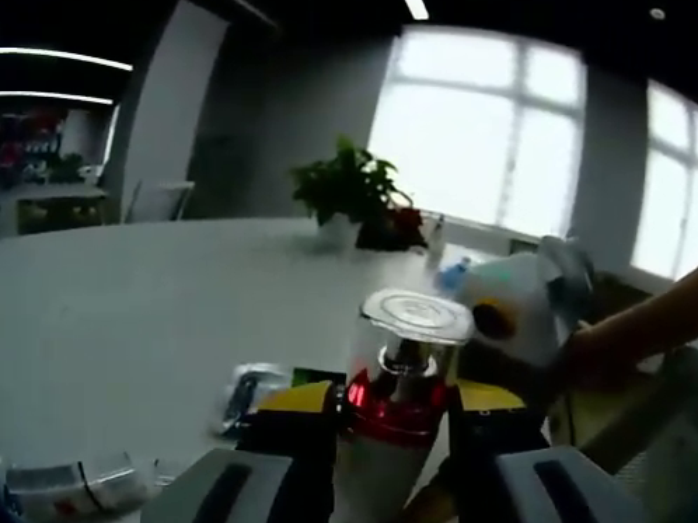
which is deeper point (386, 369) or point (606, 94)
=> Point (606, 94), I'd say.
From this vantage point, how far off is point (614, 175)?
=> I'd say 5 ft.
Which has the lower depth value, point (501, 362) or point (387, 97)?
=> It's point (501, 362).
